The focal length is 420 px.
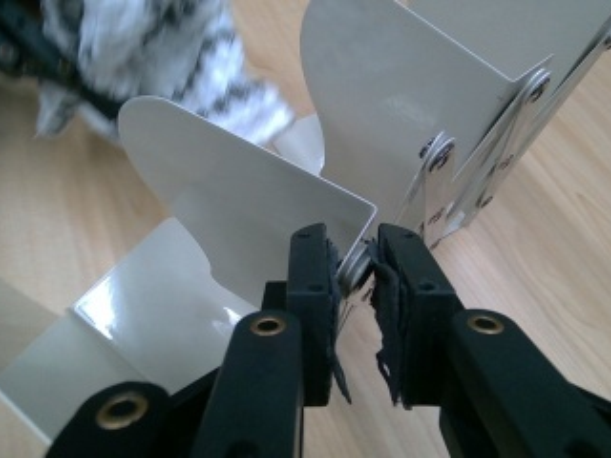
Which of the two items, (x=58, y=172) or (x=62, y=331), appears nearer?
(x=62, y=331)

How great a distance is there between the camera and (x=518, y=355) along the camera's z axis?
60 millimetres

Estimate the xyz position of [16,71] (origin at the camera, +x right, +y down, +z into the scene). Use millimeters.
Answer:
(-154, -84, 224)

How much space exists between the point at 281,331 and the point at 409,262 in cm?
3.2

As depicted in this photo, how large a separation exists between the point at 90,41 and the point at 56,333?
156 millimetres

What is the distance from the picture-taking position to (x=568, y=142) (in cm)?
32.1

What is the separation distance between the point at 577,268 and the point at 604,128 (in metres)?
0.142

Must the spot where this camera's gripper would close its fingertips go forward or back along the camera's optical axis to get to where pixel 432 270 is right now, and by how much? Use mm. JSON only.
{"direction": "back", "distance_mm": 30}

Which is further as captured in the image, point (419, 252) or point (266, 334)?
point (419, 252)

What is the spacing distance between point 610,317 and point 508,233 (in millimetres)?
78

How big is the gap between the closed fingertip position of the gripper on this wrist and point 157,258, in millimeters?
179

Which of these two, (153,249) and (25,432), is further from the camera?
(153,249)

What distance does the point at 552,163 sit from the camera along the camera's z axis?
12.20 inches

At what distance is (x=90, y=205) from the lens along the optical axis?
0.276m

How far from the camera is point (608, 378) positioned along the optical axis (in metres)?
0.232

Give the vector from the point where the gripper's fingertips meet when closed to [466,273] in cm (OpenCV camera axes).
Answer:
(9.1, 2.2, 14.9)

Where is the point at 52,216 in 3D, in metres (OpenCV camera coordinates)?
(-0.163, -0.008, 0.271)

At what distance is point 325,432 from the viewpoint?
21.4cm

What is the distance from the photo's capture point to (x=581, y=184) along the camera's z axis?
30.1cm

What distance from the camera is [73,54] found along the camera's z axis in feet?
0.703

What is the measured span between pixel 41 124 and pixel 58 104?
2.6 cm

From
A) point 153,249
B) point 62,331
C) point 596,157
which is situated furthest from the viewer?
point 596,157

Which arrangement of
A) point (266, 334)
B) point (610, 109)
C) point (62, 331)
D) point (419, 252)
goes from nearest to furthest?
point (266, 334), point (419, 252), point (62, 331), point (610, 109)

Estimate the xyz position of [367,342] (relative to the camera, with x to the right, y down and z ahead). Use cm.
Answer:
(3.6, 6.5, 23.7)

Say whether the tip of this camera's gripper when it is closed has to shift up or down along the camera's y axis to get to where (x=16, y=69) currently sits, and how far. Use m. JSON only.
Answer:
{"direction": "up", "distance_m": 0.091}

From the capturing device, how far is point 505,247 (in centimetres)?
27.2
